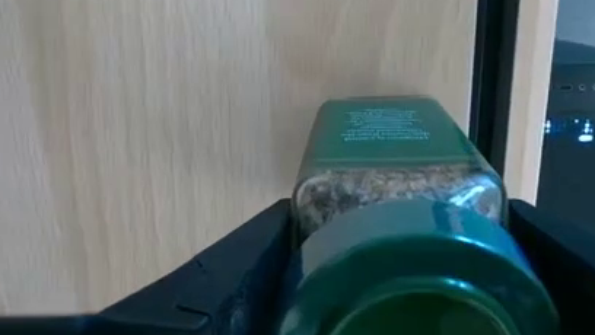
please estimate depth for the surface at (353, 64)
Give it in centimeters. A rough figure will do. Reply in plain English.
From the lens, the surface at (353, 64) is about 16 cm away.

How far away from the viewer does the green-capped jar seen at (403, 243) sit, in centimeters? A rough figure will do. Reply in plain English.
From the lens, the green-capped jar seen at (403, 243) is about 7 cm away.

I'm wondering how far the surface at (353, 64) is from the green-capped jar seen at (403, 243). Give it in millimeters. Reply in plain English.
The real-world distance between the green-capped jar seen at (403, 243) and the surface at (353, 64) is approximately 103 mm.

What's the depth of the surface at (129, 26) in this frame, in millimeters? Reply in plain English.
Along the camera's viewing axis, the surface at (129, 26) is 164 mm out.

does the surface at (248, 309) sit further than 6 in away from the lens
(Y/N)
N

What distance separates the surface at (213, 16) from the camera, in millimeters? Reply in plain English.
The surface at (213, 16) appears at a camera distance of 159 mm.

